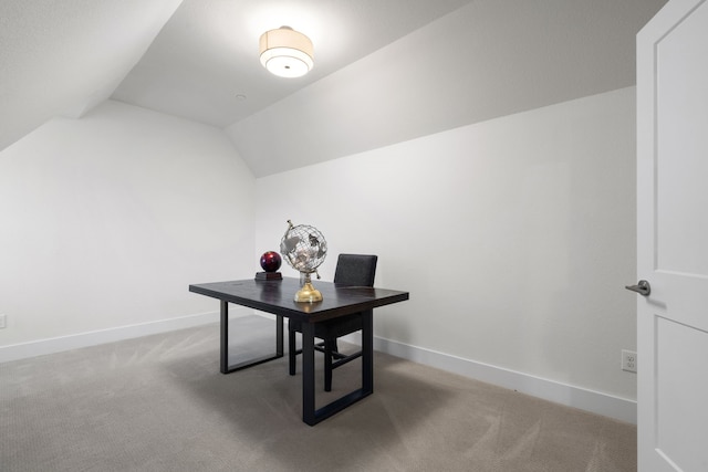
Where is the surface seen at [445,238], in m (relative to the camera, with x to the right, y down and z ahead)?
(0.76, 0.02, 2.73)

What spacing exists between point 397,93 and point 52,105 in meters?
2.47

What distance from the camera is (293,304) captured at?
1.84m

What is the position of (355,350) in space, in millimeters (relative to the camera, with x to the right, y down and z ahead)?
(16, 1121, 3176)

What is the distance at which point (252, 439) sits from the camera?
171 cm

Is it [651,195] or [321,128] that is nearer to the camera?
[651,195]

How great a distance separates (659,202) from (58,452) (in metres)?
2.87

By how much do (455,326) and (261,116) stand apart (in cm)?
303

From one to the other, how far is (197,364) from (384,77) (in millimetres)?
2849

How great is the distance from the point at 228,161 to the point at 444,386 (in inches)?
149

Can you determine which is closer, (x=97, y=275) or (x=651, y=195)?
(x=651, y=195)

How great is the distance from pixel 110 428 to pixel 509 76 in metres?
3.22

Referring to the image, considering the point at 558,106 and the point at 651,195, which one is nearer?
the point at 651,195

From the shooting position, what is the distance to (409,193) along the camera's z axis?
2973 mm

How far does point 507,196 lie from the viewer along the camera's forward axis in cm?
238

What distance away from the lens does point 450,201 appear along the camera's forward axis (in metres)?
2.69

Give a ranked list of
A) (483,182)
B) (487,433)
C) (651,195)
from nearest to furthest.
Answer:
(651,195), (487,433), (483,182)

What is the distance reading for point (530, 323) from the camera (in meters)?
2.27

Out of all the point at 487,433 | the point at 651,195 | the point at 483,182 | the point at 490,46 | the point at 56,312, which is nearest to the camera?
the point at 651,195

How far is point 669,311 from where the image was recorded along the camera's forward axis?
116 cm

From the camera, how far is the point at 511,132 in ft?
7.74

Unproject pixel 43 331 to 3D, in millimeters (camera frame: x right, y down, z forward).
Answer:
(-2893, 887, 3039)

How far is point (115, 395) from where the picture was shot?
7.21ft
